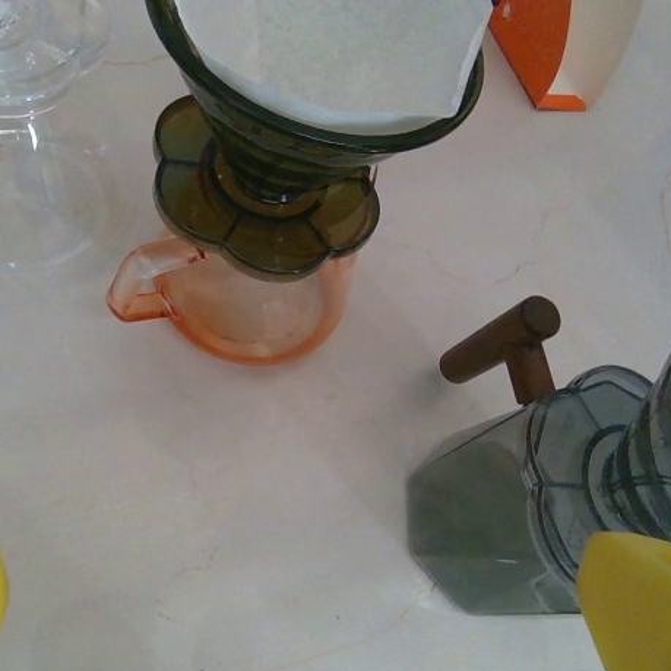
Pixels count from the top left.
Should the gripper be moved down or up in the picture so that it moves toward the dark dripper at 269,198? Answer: up
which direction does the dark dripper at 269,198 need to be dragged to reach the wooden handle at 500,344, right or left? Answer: right
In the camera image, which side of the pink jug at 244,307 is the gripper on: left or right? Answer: right
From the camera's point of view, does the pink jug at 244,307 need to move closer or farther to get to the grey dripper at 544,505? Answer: closer
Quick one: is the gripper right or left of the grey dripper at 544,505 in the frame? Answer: left
